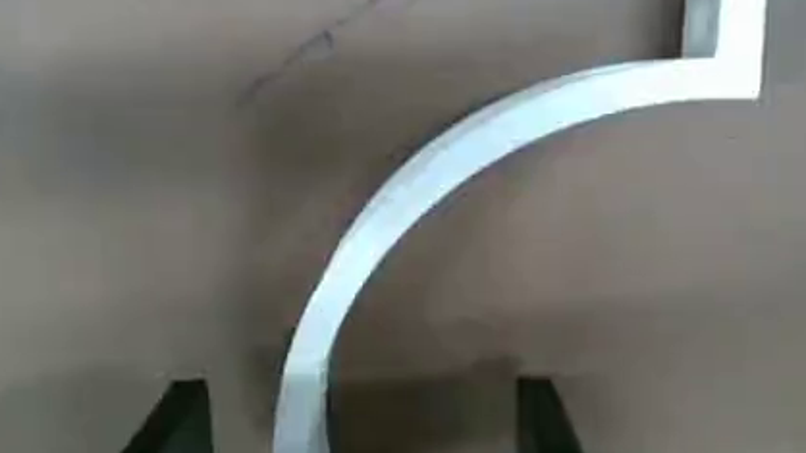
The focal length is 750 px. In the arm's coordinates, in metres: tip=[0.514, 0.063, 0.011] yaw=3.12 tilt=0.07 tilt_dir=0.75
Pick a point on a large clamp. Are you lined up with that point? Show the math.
Large clamp: pixel (465, 147)
Going straight down, the gripper lands at: (371, 389)
Error right in the picture ≈ 0.020 m
Error up in the picture ≈ 0.058 m
Picture right, in the arm's axes = (cos(yaw), sin(yaw)) = (cos(3.12), sin(3.12)) = (-1.000, 0.022)
Picture up, in the arm's axes = (-sin(yaw), cos(yaw)) = (-0.022, -1.000)
Move = error right × picture right + error up × picture up = 0.020 × (-1.000, 0.022) + 0.058 × (-0.022, -1.000) = (-0.021, -0.058) m
Target = tip + move = (0.514, 0.063) + (-0.021, -0.058) = (0.493, 0.005) m
Distance to move = √((-0.021)² + (-0.058)²) = 0.062 m
Lined up (within 0.02 m)? 0.062 ≥ 0.02, so no
